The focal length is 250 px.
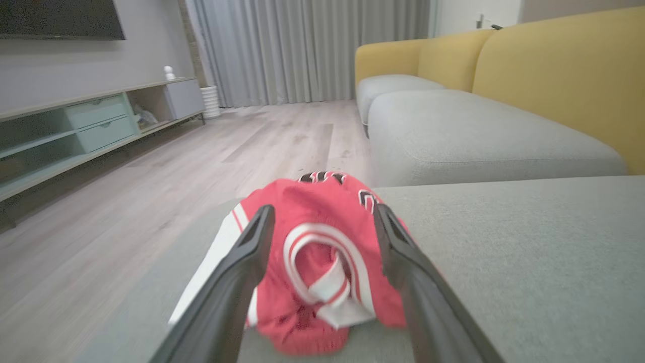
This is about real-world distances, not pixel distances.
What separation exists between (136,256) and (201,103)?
2.160 metres

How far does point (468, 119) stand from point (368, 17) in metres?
2.902

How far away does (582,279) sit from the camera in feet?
0.706

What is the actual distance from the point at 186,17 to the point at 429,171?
316.2cm

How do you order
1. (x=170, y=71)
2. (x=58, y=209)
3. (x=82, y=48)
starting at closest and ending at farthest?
(x=58, y=209)
(x=82, y=48)
(x=170, y=71)

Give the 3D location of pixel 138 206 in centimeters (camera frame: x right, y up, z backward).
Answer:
(-90.7, -6.7, -119.0)

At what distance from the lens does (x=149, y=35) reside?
229.1cm

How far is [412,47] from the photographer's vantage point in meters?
2.380

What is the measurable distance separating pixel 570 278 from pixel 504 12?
6.663 feet

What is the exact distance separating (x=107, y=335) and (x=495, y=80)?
159.1 cm

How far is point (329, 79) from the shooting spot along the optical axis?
3.325 meters

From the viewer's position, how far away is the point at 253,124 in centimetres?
252.4

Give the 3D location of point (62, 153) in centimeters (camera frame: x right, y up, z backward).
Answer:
(-163.5, 24.7, -146.8)

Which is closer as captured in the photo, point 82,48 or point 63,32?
point 63,32

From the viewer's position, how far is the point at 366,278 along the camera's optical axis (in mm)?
169

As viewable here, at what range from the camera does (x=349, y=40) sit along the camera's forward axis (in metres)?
3.088

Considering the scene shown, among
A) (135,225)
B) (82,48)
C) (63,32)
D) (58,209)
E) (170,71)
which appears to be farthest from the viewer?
(170,71)

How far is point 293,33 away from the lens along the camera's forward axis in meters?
3.097

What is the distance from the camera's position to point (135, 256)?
869 mm

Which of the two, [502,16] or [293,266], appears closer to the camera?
[293,266]

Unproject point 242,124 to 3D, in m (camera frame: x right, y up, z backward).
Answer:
(-0.840, 0.710, -2.563)

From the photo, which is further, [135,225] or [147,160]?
[147,160]

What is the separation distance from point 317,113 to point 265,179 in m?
1.622
